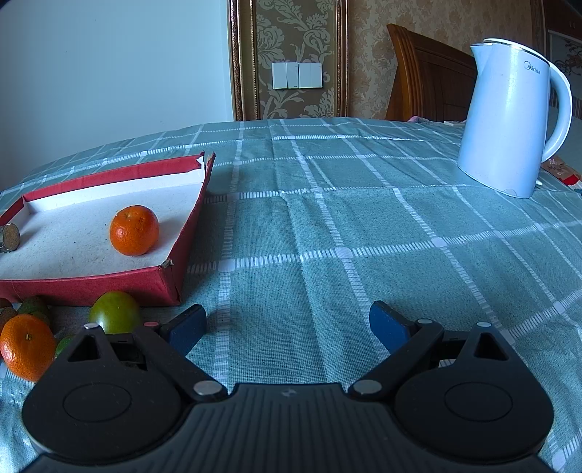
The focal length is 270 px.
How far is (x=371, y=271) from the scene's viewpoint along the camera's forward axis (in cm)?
19.0

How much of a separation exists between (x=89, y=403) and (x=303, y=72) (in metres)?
0.93

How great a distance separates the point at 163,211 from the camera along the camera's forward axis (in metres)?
0.26

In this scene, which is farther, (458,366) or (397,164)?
(397,164)

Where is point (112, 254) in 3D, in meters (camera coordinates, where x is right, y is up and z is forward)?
(-0.157, -0.010, 0.206)

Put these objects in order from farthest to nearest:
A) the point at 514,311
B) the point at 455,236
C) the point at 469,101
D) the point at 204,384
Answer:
the point at 469,101, the point at 455,236, the point at 514,311, the point at 204,384

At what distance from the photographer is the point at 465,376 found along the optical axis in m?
0.05

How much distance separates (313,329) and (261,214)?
0.13 metres

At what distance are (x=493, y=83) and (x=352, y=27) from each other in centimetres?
76.2

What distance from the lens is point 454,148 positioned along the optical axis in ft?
1.51

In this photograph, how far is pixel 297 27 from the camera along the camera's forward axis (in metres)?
0.66

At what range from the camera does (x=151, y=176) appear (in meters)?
0.29

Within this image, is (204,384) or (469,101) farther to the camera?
(469,101)

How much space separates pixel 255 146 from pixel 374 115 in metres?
0.80

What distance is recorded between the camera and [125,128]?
70.5cm

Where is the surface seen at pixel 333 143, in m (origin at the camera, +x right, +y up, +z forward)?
(0.072, 0.162, 0.426)

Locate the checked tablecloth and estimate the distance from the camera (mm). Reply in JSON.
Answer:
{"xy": [364, 226], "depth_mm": 236}

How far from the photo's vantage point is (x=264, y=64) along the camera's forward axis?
701 mm
